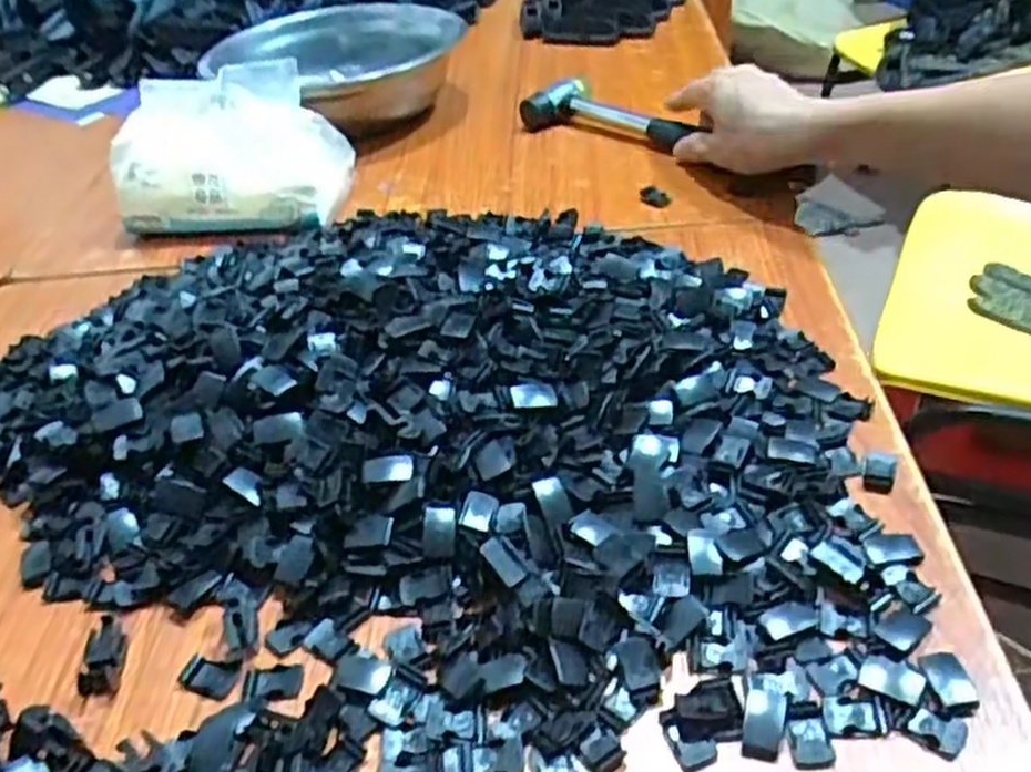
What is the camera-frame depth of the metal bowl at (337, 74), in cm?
70.3
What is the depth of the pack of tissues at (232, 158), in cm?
55.6
